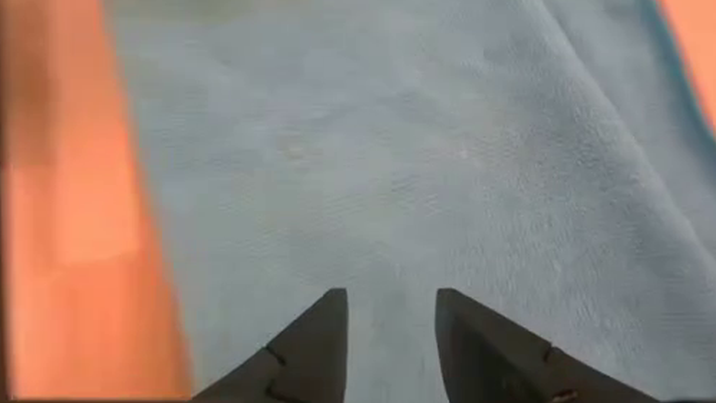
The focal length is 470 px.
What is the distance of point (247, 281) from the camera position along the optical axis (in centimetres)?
16.8

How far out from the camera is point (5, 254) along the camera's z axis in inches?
6.91

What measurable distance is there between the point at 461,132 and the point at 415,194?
0.03 meters

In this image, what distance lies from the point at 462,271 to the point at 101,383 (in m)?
0.14

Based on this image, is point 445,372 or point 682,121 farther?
point 682,121

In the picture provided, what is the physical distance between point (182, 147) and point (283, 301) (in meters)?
0.07

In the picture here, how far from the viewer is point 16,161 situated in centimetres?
18.5

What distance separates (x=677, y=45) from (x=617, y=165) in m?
0.06

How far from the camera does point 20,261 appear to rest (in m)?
0.17

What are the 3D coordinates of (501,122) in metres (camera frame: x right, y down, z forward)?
(0.054, -0.029, 0.178)

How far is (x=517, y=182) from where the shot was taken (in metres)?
0.17

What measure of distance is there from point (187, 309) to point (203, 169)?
5.3 centimetres

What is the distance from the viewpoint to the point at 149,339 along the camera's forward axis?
0.16 metres

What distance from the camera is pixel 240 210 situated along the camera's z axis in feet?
0.57

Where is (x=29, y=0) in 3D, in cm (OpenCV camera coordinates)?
(-14.5, -8.8, 20.5)

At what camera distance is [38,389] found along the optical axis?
16.2 cm

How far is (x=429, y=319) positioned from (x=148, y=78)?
147 millimetres

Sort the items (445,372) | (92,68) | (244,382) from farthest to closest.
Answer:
1. (92,68)
2. (445,372)
3. (244,382)

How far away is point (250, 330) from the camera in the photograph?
0.16 metres

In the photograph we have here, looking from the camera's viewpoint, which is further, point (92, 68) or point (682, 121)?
point (92, 68)

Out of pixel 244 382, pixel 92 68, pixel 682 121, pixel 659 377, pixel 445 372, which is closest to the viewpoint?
pixel 244 382

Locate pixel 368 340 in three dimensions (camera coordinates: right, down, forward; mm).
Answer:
(3, 48, 160)
